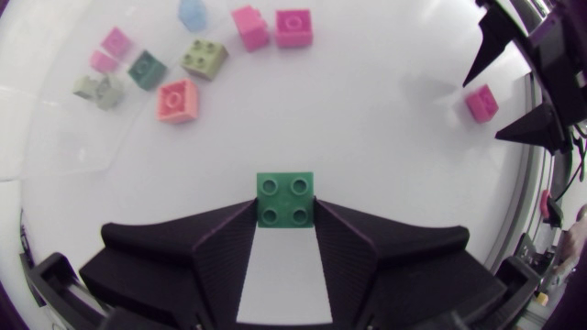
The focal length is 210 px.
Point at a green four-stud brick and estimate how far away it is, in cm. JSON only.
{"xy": [285, 199], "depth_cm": 10.6}
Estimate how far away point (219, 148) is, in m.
0.166
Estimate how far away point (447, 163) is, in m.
0.150
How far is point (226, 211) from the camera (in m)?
0.078
